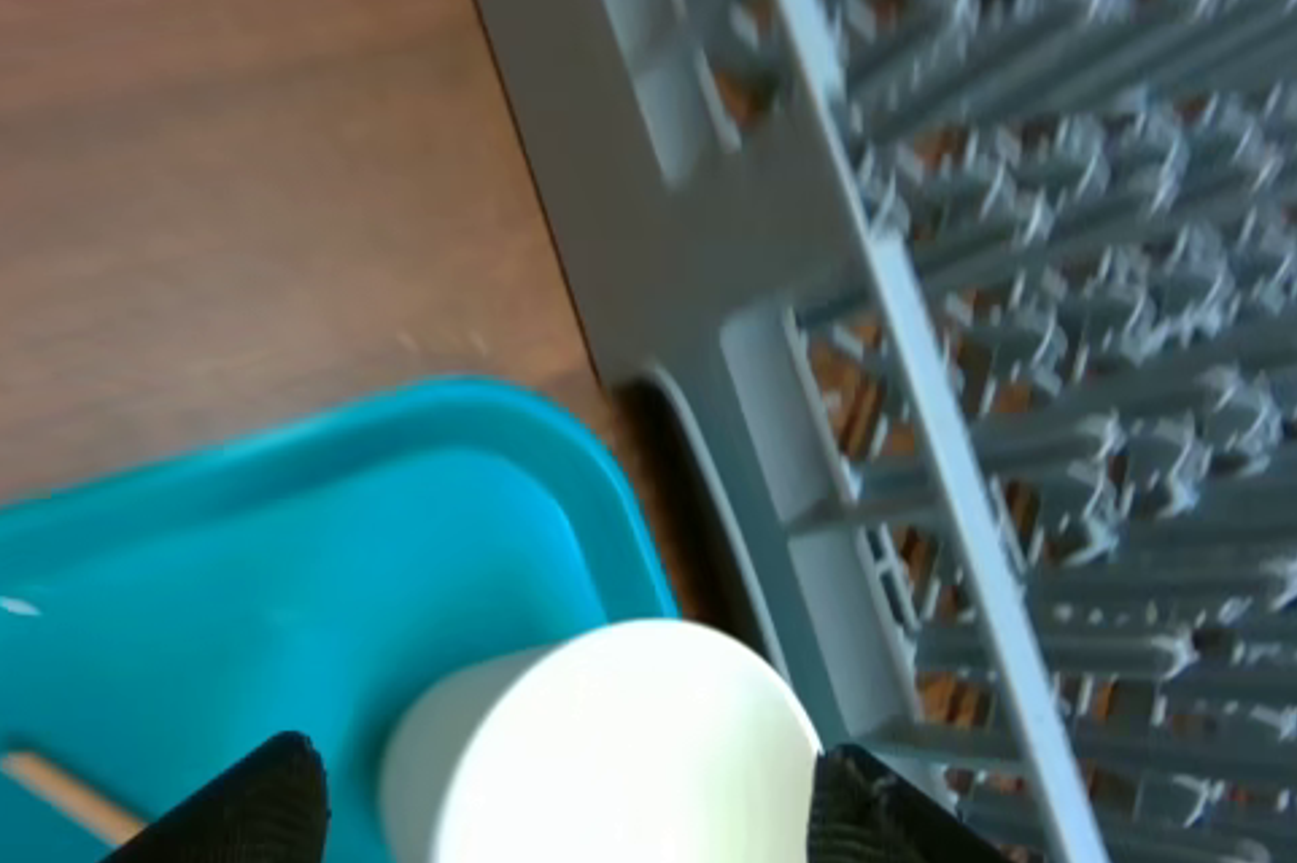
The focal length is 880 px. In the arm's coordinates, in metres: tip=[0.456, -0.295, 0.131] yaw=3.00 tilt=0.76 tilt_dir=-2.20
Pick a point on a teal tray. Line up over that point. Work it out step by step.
Teal tray: pixel (241, 591)
Where the gripper would land: (346, 704)
Error right in the picture ≈ -0.027 m
Error up in the picture ≈ 0.025 m
Picture right, in the arm's axes = (cos(yaw), sin(yaw)) = (cos(3.00), sin(3.00)) = (-0.990, 0.141)
Picture up, in the arm's axes = (-sin(yaw), cos(yaw)) = (-0.141, -0.990)
Move = error right * picture right + error up * picture up = -0.027 * (-0.990, 0.141) + 0.025 * (-0.141, -0.990) = (0.023, -0.029) m
Target = tip + move = (0.456, -0.295) + (0.023, -0.029) = (0.479, -0.324) m
Length of the move = sqrt(0.023^2 + (-0.029)^2) = 0.037 m
Already lined up (within 0.02 m)? 0.037 >= 0.02, so no
